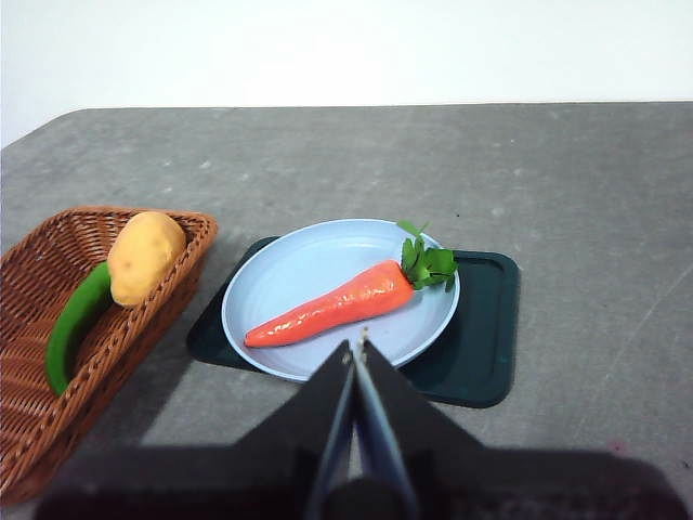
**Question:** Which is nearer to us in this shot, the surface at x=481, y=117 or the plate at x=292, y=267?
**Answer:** The plate at x=292, y=267

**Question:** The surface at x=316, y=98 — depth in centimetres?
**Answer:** 79.5 cm

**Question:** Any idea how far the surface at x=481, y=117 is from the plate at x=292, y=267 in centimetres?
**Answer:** 38.8 cm

